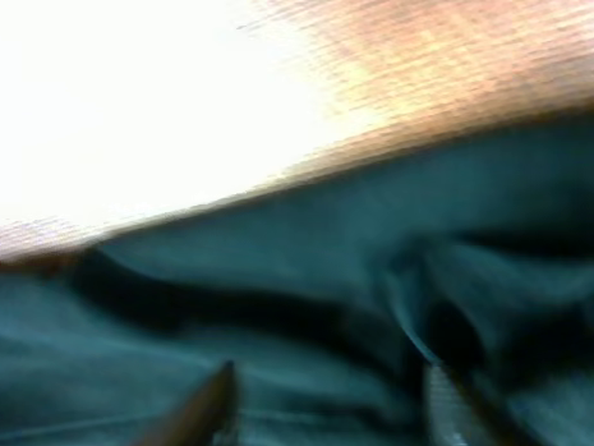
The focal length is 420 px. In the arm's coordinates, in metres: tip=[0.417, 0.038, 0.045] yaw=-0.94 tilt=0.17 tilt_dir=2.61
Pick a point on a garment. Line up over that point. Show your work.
Garment: at (472, 256)
Where the gripper would land: (367, 269)
Error right in the image ≈ 0.031 m
Error up in the image ≈ 0.009 m
Image right, in the arm's axes = (cos(yaw), sin(yaw)) = (cos(-0.94), sin(-0.94)) = (0.590, -0.808)
Image up, in the arm's axes = (-sin(yaw), cos(yaw)) = (0.808, 0.590)
Move = error right · image right + error up · image up = 0.031 · (0.590, -0.808) + 0.009 · (0.808, 0.590) = (0.026, -0.020) m
Goal = tip + move = (0.417, 0.038) + (0.026, -0.020) = (0.443, 0.018) m
Length of the move = √(0.026² + (-0.020)²) = 0.033 m
Lined up before the move (within 0.02 m)? 0.033 ≥ 0.02, so no
